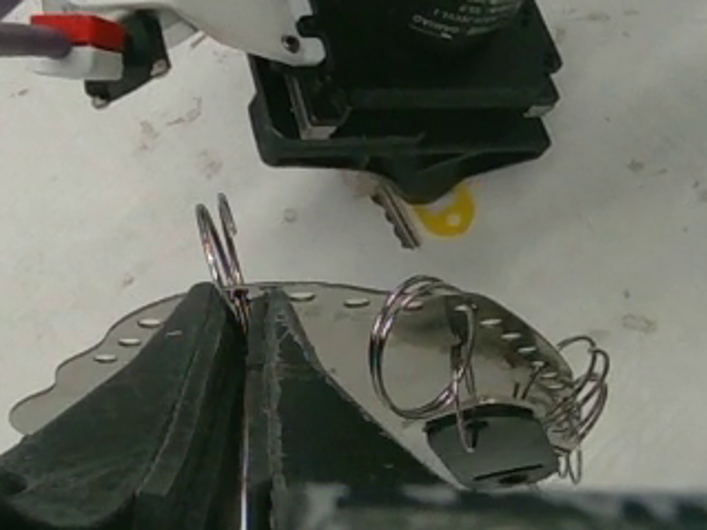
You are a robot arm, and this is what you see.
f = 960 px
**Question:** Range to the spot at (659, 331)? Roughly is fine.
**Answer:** 0.35 m

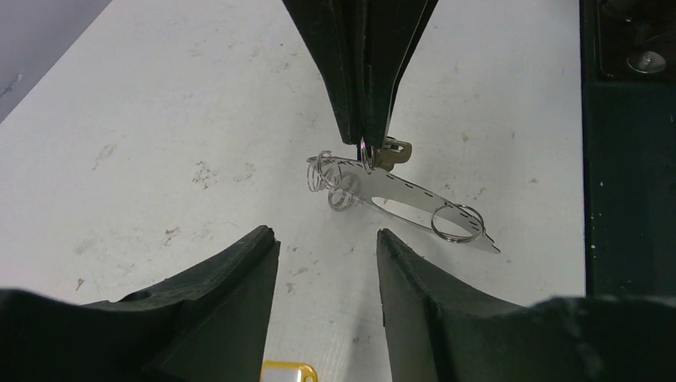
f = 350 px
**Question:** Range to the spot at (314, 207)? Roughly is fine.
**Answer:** 0.32 m

